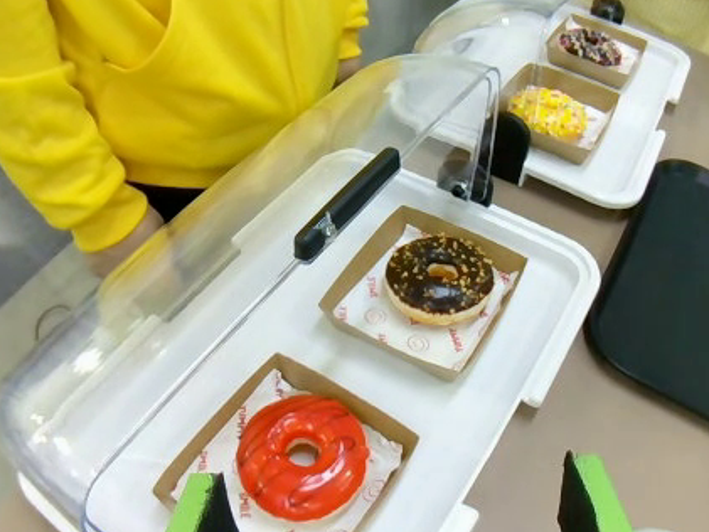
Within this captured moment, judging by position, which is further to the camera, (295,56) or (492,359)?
(295,56)

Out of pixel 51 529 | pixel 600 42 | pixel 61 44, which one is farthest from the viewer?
pixel 600 42

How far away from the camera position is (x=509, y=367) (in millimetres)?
480

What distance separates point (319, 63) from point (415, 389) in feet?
1.227

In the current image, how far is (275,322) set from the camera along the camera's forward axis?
1.684ft

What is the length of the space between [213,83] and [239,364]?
0.841 ft

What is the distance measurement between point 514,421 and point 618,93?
0.506 m

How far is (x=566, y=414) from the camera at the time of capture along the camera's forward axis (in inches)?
18.08

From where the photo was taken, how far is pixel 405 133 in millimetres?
389

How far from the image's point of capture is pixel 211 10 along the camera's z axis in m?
0.500

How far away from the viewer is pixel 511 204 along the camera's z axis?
24.34 inches

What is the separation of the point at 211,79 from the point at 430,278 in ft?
0.875

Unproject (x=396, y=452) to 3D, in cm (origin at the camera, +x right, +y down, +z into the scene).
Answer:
(3.0, 13.1, 41.7)

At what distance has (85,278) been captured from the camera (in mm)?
1720

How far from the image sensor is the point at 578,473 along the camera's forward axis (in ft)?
0.394

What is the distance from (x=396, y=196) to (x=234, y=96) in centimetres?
18.6

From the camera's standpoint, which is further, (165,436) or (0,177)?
(0,177)

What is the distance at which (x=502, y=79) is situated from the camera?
493 mm

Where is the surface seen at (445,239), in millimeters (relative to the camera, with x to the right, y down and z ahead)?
(81, -24, 541)

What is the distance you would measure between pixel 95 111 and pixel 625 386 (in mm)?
541

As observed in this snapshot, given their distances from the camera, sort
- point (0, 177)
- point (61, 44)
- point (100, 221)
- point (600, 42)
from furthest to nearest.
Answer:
point (0, 177)
point (600, 42)
point (100, 221)
point (61, 44)

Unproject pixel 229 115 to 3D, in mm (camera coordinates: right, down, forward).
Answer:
(-121, -148, 576)
